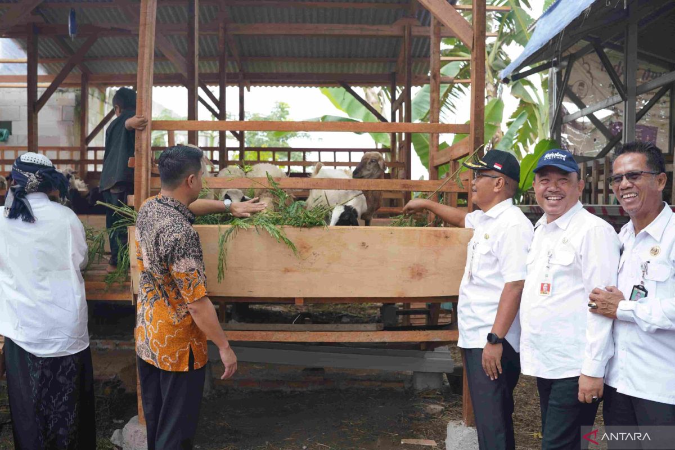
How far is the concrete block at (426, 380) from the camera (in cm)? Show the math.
Opposite edges: (412, 381), (443, 381)
True size ≈ 32.5 cm
Size in the image = 443 - 412 = 31 px
Focal length ≈ 550 px
Depth = focal length * true size / size in the image = 550 * 32.5 / 31 = 576.6 cm
